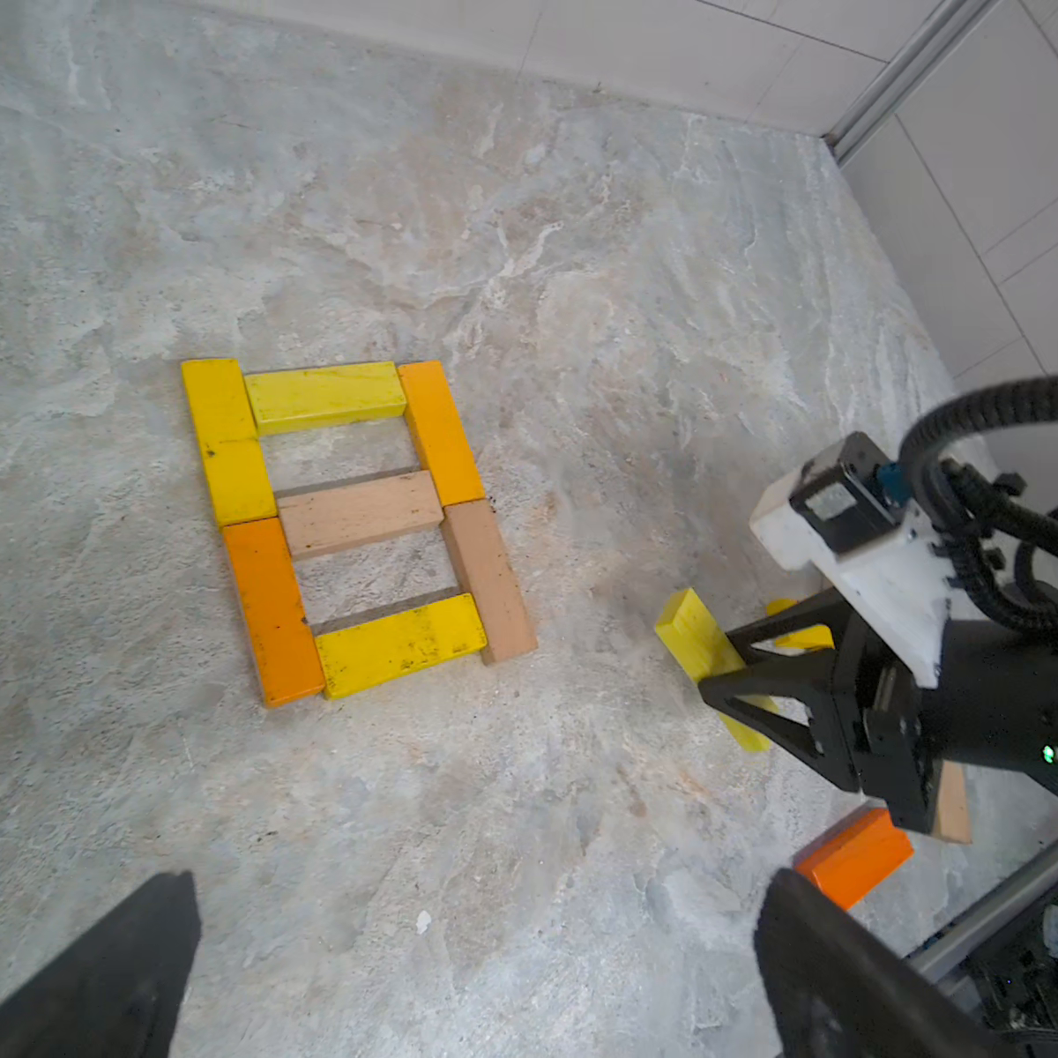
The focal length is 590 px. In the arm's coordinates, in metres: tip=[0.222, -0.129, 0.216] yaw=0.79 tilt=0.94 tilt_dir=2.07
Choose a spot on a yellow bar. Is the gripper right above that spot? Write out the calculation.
Yellow bar: pixel (686, 626)
Going straight down, the gripper lands at: (311, 855)
Error right in the picture ≈ 0.189 m
Error up in the picture ≈ 0.107 m
Picture right, in the arm's axes = (cos(yaw), sin(yaw)) = (cos(0.79), sin(0.79)) = (0.704, 0.710)
Picture up, in the arm's axes = (-sin(yaw), cos(yaw)) = (-0.710, 0.704)
Move = error right × picture right + error up × picture up = 0.189 × (0.704, 0.710) + 0.107 × (-0.710, 0.704) = (0.057, 0.210) m
Target = tip + move = (0.222, -0.129) + (0.057, 0.210) = (0.279, 0.081) m
Distance to move = √(0.057² + 0.210²) = 0.218 m
Lined up (within 0.02 m)? 0.218 ≥ 0.02, so no
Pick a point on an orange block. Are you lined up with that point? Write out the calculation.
Orange block: pixel (862, 853)
Going straight down, the gripper lands at: (311, 855)
Error right in the picture ≈ 0.332 m
Error up in the picture ≈ -0.004 m
Picture right, in the arm's axes = (cos(yaw), sin(yaw)) = (cos(0.79), sin(0.79)) = (0.704, 0.710)
Picture up, in the arm's axes = (-sin(yaw), cos(yaw)) = (-0.710, 0.704)
Move = error right × picture right + error up × picture up = 0.332 × (0.704, 0.710) + (-0.004) × (-0.710, 0.704) = (0.237, 0.233) m
Target = tip + move = (0.222, -0.129) + (0.237, 0.233) = (0.459, 0.104) m
Distance to move = √(0.237² + 0.233²) = 0.332 m
Lined up (within 0.02 m)? 0.332 ≥ 0.02, so no
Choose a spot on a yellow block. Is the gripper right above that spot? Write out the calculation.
Yellow block: pixel (398, 644)
Going straight down, the gripper lands at: (311, 855)
Error right in the picture ≈ 0.032 m
Error up in the picture ≈ 0.091 m
Picture right, in the arm's axes = (cos(yaw), sin(yaw)) = (cos(0.79), sin(0.79)) = (0.704, 0.710)
Picture up, in the arm's axes = (-sin(yaw), cos(yaw)) = (-0.710, 0.704)
Move = error right × picture right + error up × picture up = 0.032 × (0.704, 0.710) + 0.091 × (-0.710, 0.704) = (-0.042, 0.087) m
Target = tip + move = (0.222, -0.129) + (-0.042, 0.087) = (0.180, -0.042) m
Distance to move = √((-0.042)² + 0.087²) = 0.097 m
Lined up (within 0.02 m)? 0.097 ≥ 0.02, so no
